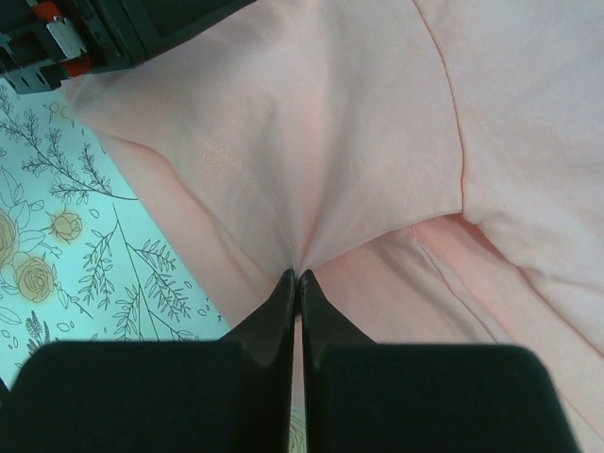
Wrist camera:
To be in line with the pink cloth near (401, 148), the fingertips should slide 4.5 cm right.
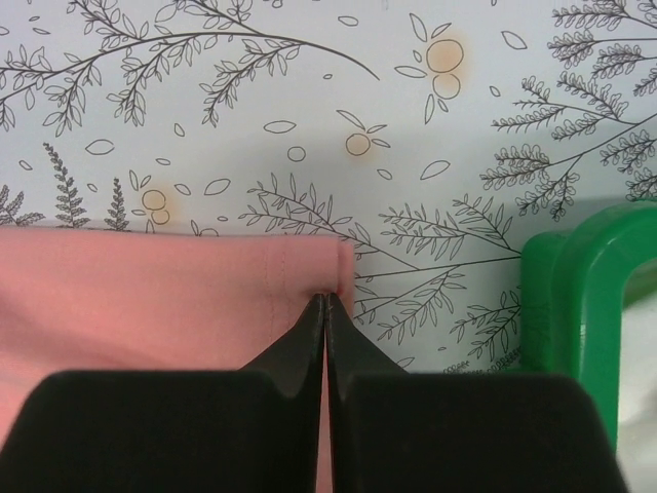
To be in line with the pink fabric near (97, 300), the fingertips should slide 8.5 cm left.
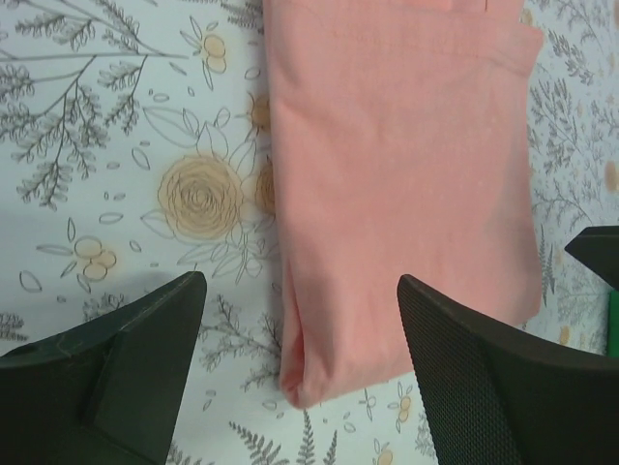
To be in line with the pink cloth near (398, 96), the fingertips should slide 5.6 cm right.
